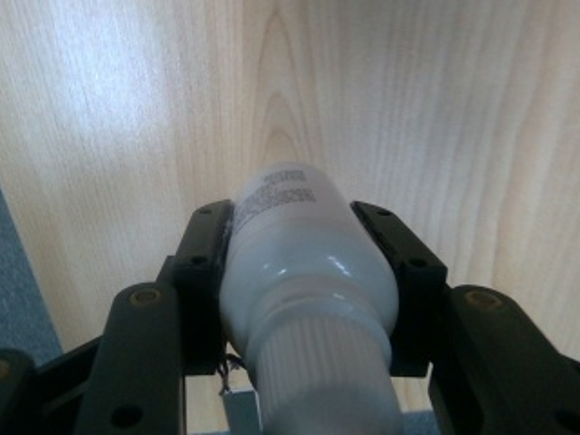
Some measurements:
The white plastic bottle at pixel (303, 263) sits 69 millimeters from the camera.
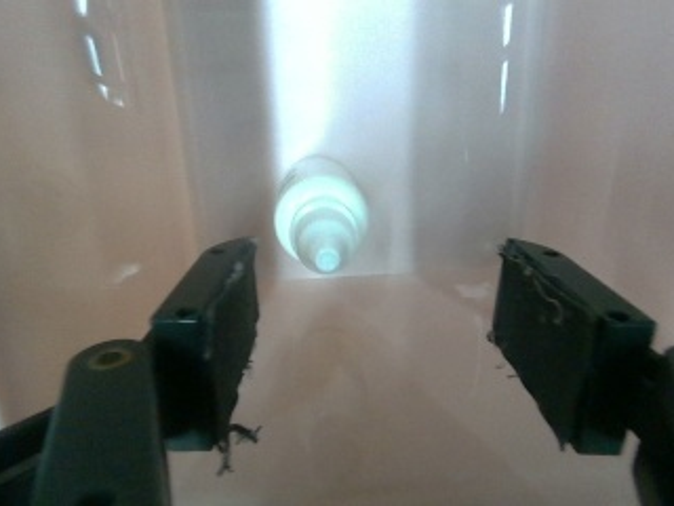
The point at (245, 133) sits 185 millimeters from the camera.
